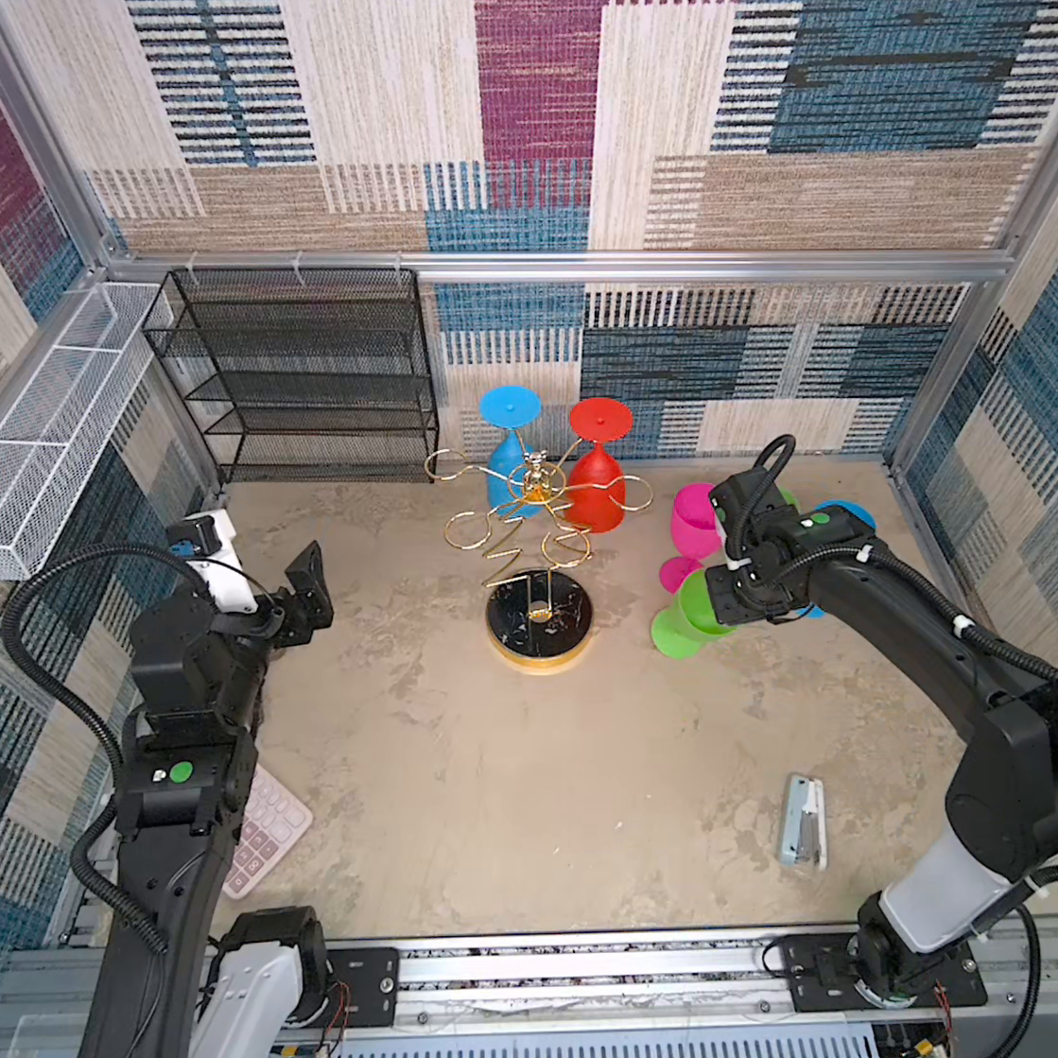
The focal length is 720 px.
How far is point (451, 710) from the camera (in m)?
0.95
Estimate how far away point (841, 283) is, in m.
1.02
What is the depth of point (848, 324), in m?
1.07
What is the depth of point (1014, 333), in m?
0.97
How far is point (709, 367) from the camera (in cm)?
113.3
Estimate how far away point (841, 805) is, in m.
0.87
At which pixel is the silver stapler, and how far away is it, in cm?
(806, 802), 84.6 cm
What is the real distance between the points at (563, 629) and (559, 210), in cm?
55.4
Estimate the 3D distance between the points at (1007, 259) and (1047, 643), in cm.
50.4
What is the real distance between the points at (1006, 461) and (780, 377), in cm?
33.9
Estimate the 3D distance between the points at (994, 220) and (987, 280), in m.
0.08
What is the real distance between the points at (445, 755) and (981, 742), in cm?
62.3
